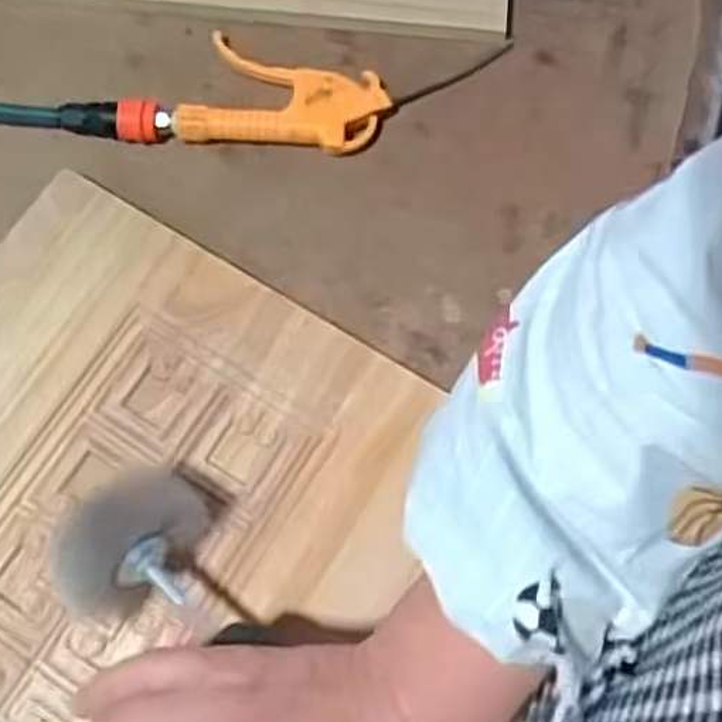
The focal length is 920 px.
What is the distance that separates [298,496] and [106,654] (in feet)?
0.406

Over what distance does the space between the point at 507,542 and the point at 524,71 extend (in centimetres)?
37.9

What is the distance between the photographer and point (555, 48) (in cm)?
59.2

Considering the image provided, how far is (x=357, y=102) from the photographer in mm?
567

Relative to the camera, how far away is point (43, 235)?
1.747 feet

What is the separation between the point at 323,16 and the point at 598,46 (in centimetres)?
18.0

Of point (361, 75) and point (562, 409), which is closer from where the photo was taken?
point (562, 409)

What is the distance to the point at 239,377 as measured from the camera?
0.516m

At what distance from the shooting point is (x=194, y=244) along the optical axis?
545 millimetres

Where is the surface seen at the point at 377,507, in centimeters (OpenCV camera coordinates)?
(0.8, 7.6, 49.5)

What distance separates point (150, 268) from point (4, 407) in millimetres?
112

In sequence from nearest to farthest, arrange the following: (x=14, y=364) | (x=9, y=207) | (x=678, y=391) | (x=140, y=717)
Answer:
1. (x=678, y=391)
2. (x=140, y=717)
3. (x=14, y=364)
4. (x=9, y=207)

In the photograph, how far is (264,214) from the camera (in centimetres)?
55.7

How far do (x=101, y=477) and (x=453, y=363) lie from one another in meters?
0.206

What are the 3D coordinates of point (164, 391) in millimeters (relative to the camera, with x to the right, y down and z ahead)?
(-109, 16, 512)

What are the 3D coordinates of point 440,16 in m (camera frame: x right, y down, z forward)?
(0.052, -0.223, 0.582)

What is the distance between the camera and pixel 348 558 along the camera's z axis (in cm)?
48.9

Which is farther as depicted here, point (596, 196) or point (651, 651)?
point (596, 196)

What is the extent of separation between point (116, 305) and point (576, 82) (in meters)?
0.323

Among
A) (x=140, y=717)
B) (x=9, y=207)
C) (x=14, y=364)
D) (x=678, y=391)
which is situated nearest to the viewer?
(x=678, y=391)

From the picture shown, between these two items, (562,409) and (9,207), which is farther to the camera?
(9,207)

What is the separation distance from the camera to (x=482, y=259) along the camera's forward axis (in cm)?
55.2

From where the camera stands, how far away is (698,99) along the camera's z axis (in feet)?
1.917
